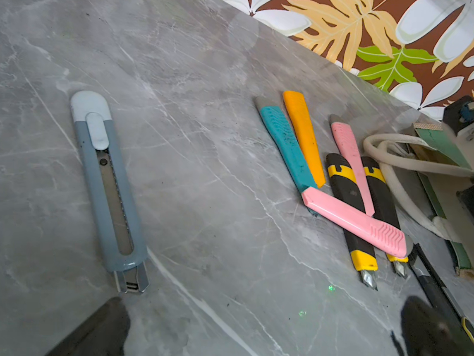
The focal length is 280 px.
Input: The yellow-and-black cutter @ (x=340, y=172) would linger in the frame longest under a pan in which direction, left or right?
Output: right
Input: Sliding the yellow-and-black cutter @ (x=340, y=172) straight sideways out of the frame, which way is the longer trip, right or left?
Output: left
